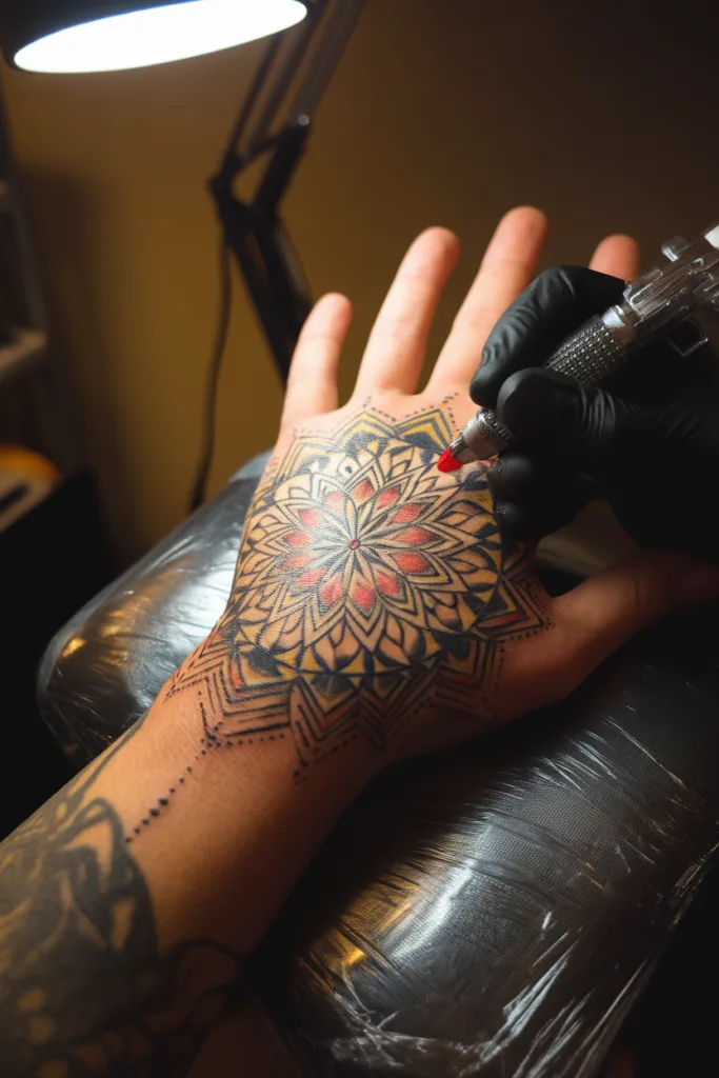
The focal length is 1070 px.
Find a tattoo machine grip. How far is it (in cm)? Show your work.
Location: (568, 360)
Endpoints: (468, 446), (618, 337)
Span in pixels = √((618 − 468)² + (446 − 337)²) = 185 px
Physical span ≈ 6.8 cm
Distance = focal length × physical span ÷ span in pixels = 1070 × 6.8 ÷ 185 = 39.3 cm
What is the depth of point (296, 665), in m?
0.377
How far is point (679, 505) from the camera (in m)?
0.411
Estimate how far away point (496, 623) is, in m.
0.385
